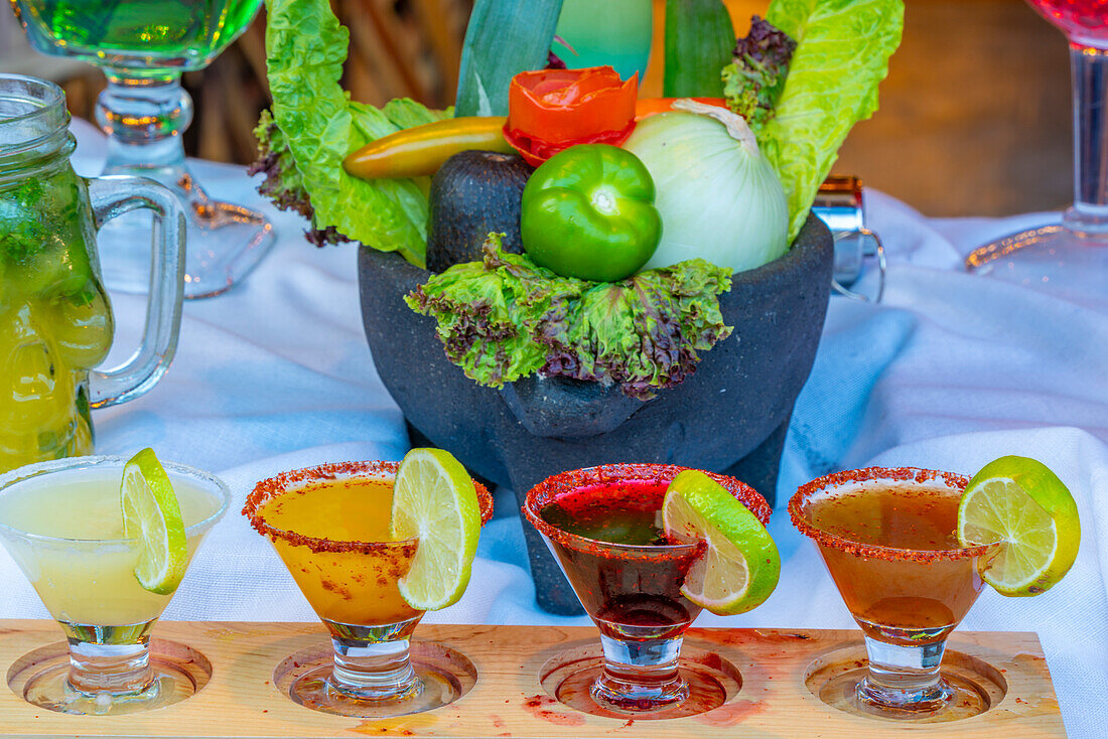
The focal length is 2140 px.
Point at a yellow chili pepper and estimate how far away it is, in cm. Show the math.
Pixel: (427, 146)
Edge pixels: (342, 166), (502, 129)
Size in the image = √((502 − 342)² + (166 − 129)²) = 164 px
Actual size ≈ 7.3 cm
Depth = focal length × actual size ÷ size in the image = 2140 × 7.3 ÷ 164 = 95.3 cm
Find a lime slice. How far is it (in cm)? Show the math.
Pixel: (435, 527)
Edge pixels: (432, 449), (439, 607)
Size in the image = √((439 − 432)² + (607 − 449)²) = 158 px
Actual size ≈ 5.8 cm
Depth = focal length × actual size ÷ size in the image = 2140 × 5.8 ÷ 158 = 78.6 cm
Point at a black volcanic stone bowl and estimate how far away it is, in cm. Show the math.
Pixel: (597, 412)
Edge pixels: (401, 409), (810, 368)
Size in the image = √((810 − 401)² + (409 − 368)²) = 411 px
Actual size ≈ 17.7 cm
Depth = focal length × actual size ÷ size in the image = 2140 × 17.7 ÷ 411 = 92.2 cm
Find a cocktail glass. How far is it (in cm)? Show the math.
Pixel: (352, 586)
Edge pixels: (316, 466), (391, 715)
Size in the image = √((391 − 316)² + (715 − 466)²) = 260 px
Actual size ≈ 9.8 cm
Depth = focal length × actual size ÷ size in the image = 2140 × 9.8 ÷ 260 = 80.7 cm
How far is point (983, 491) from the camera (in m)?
0.80
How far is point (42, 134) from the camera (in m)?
0.91
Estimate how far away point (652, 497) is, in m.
0.83
